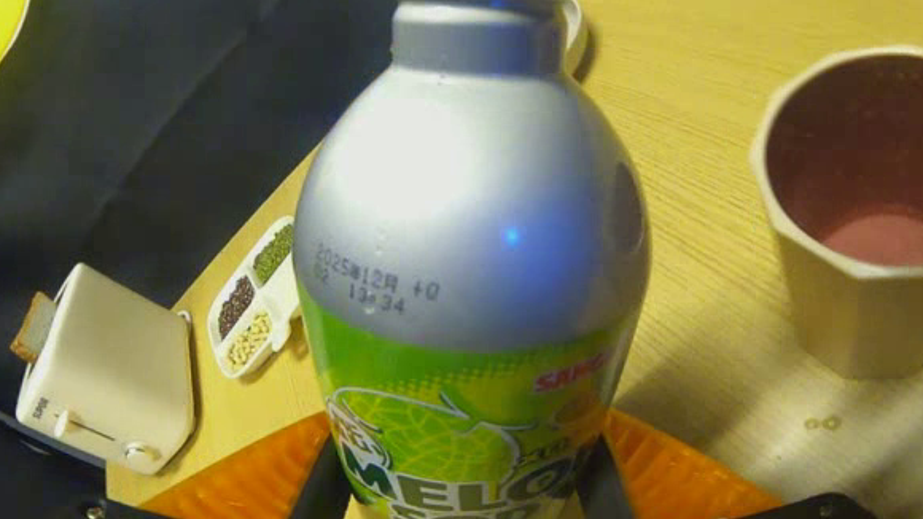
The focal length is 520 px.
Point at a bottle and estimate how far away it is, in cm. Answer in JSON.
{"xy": [468, 214], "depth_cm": 7.2}
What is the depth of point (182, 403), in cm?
37.5
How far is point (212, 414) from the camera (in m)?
0.39
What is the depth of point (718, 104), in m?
0.30
